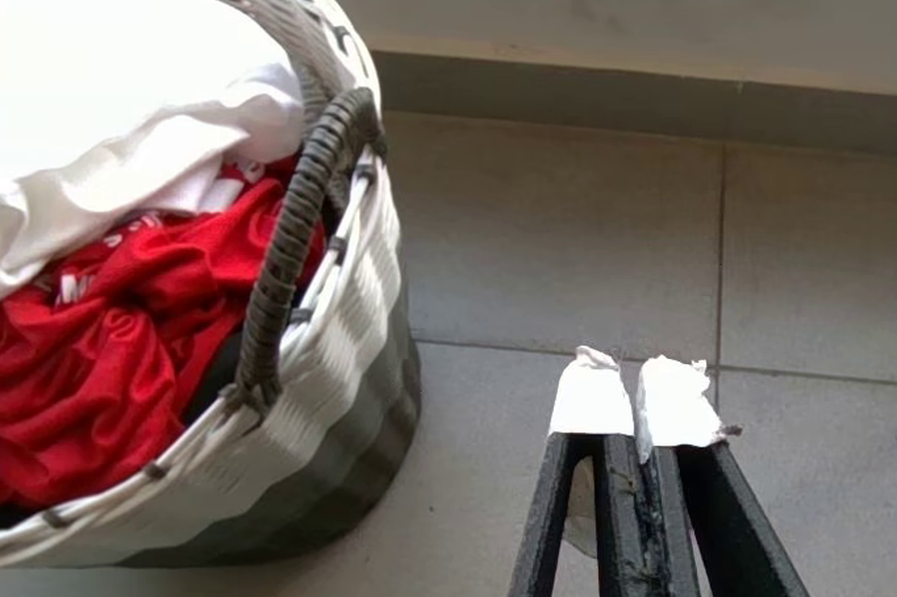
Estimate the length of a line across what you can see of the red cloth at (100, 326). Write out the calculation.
Actual span ≈ 8.8 cm
Edge pixels: (64, 259), (166, 448)
Span in pixels = √((166 - 64)² + (448 - 259)²) = 215 px
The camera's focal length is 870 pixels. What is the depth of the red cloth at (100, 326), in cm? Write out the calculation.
Distance from the camera = focal length · actual span / span in pixels = 870 · 8.8 / 215 = 35.6 cm
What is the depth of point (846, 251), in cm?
75.8
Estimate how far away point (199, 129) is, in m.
0.389
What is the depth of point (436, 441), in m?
0.700
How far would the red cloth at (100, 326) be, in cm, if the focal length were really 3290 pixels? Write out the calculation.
Distance from the camera = focal length · actual span / span in pixels = 3290 · 8.8 / 215 = 134.7 cm
